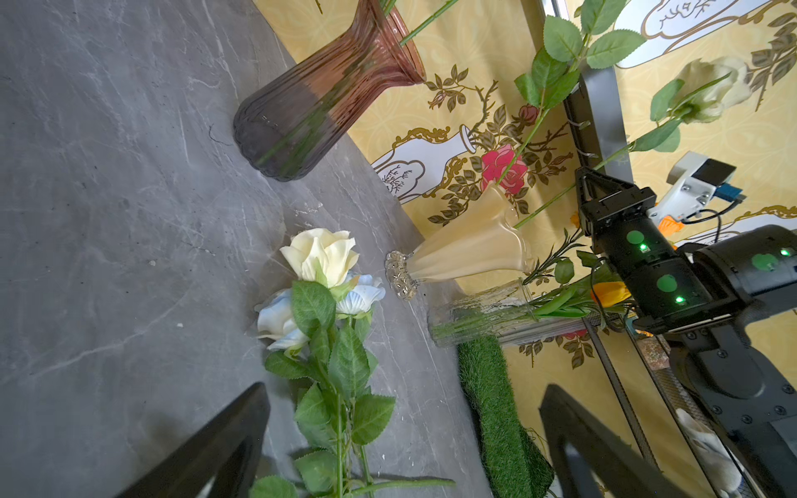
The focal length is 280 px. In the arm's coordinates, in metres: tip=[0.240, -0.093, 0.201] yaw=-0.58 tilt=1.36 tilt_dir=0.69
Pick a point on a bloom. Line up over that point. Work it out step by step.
Bloom: pixel (319, 250)
Where the gripper would land: (151, 452)
Error right in the image ≈ 0.040 m
Error up in the image ≈ 0.153 m
Image right, in the arm's axes = (cos(yaw), sin(yaw)) = (cos(-0.58), sin(-0.58)) = (0.836, -0.548)
Image up, in the arm's axes = (-sin(yaw), cos(yaw)) = (0.548, 0.836)
Move = error right × image right + error up × image up = 0.040 × (0.836, -0.548) + 0.153 × (0.548, 0.836) = (0.117, 0.106) m
Goal = tip + move = (0.240, -0.093) + (0.117, 0.106) = (0.357, 0.013) m
Distance to move = √(0.117² + 0.106²) = 0.158 m
Lined up before the move (within 0.02 m)? 0.158 ≥ 0.02, so no
